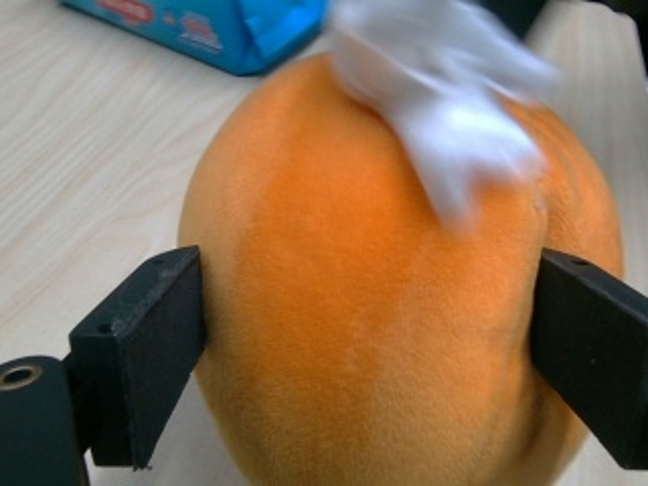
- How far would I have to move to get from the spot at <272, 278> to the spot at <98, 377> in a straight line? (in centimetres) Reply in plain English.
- The segment joining the spot at <272, 278> and the spot at <98, 377> has a length of 3.3 cm.
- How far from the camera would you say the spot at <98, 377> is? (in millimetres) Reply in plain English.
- In this image, the depth of the spot at <98, 377> is roughly 63 mm.
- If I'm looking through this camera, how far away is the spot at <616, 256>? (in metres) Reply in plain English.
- Seen from the camera, the spot at <616, 256> lies at a depth of 0.100 m.
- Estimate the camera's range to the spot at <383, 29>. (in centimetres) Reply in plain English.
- Looking through the camera, the spot at <383, 29> is about 8.8 cm away.
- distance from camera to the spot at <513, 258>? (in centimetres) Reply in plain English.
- Looking through the camera, the spot at <513, 258> is about 8.3 cm away.
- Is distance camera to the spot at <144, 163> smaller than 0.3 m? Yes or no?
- yes
